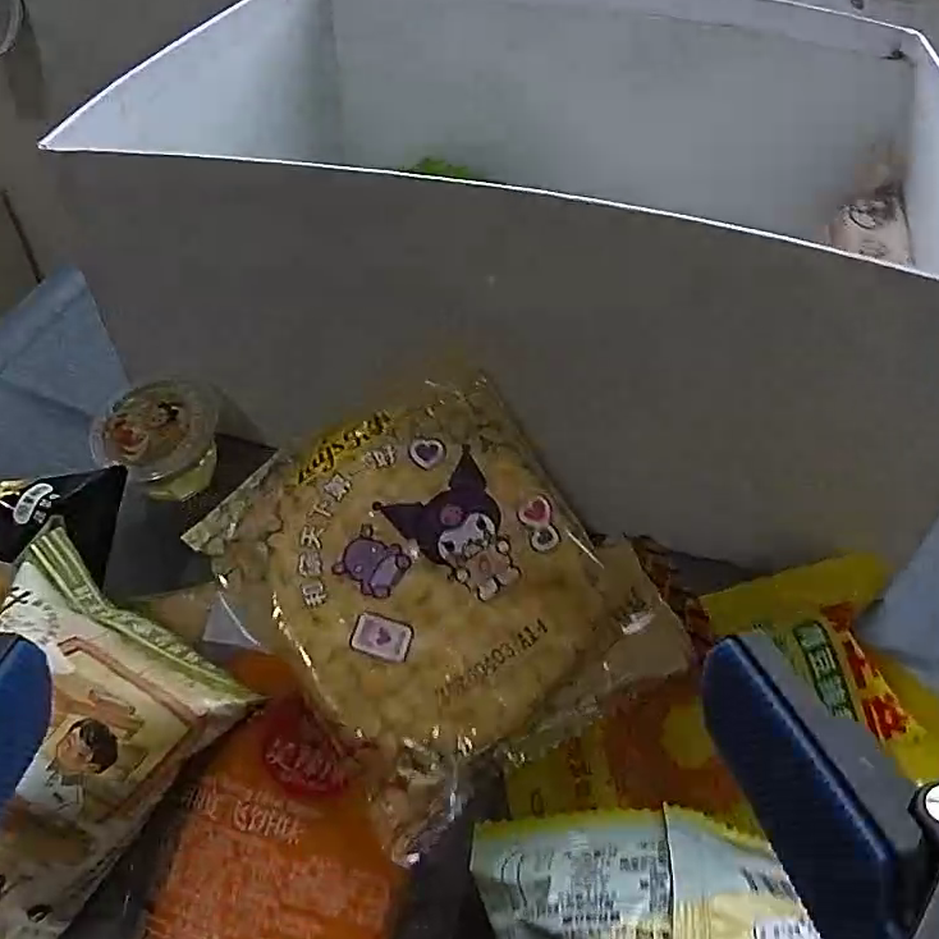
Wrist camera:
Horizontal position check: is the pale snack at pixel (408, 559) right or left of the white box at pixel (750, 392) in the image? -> left
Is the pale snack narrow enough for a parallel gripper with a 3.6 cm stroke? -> no
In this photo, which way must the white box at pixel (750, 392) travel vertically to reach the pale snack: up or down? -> down
